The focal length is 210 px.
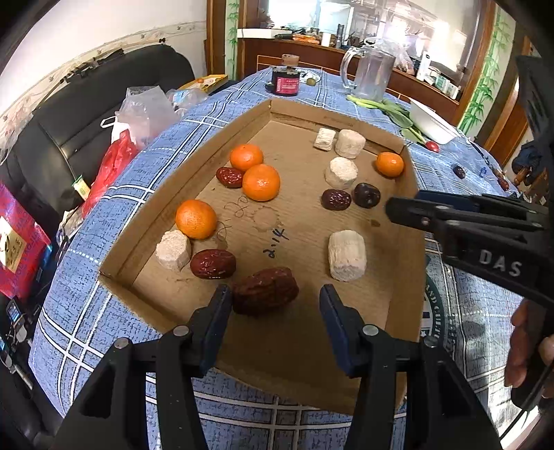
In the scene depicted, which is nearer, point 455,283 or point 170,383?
point 170,383

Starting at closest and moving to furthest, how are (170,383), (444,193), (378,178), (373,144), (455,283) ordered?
1. (170,383)
2. (444,193)
3. (455,283)
4. (378,178)
5. (373,144)

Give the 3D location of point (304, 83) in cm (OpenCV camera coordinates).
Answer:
(7.2, -38.2, 44.1)

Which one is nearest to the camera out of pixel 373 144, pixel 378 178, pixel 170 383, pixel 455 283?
pixel 170 383

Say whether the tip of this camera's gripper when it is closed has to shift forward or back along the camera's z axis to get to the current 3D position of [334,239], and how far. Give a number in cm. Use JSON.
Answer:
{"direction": "forward", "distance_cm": 2.2}

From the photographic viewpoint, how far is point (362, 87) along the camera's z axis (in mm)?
374

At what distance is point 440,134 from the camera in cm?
31.9

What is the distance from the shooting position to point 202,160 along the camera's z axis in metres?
0.19

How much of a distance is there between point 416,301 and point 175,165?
25.8 cm

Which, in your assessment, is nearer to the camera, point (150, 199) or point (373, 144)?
point (150, 199)

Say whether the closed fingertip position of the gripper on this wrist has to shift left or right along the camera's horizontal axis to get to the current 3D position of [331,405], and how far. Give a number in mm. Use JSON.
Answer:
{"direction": "right", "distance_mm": 28}

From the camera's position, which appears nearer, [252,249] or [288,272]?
[288,272]

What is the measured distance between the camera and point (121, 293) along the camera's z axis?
10.5 centimetres

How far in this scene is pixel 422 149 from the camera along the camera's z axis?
0.29 metres

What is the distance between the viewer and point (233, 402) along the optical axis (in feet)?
0.33

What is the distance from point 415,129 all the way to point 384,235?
0.36 metres

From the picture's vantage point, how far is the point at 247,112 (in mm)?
227

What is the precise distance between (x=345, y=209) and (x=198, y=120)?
23.6cm

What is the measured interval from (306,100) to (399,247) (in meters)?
0.33

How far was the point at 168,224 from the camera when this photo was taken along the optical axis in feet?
0.54

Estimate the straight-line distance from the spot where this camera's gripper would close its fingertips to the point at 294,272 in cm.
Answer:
2.8

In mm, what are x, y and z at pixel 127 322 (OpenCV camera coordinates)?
(-109, 65, 118)

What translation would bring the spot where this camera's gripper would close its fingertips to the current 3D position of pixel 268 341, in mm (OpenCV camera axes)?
(-5, 35, -5)

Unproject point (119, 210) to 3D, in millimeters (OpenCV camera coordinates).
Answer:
(-148, -22, 162)

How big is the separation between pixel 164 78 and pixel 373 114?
1055 millimetres

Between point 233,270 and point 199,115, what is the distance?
0.858 feet

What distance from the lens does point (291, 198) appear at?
197mm
